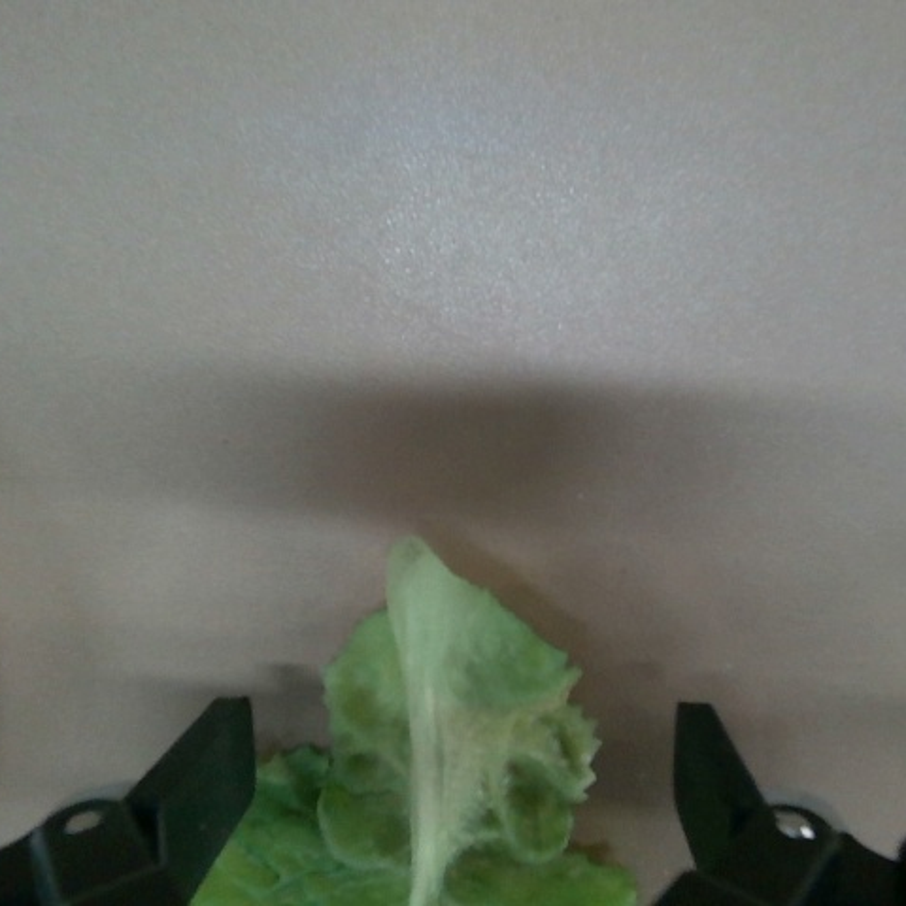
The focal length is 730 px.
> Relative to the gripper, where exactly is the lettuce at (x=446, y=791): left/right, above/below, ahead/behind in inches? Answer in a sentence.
The fingertips will meet the lettuce at (x=446, y=791) after a gripper-frame move of 0.2 in left, 0.3 in down and 0.6 in back.
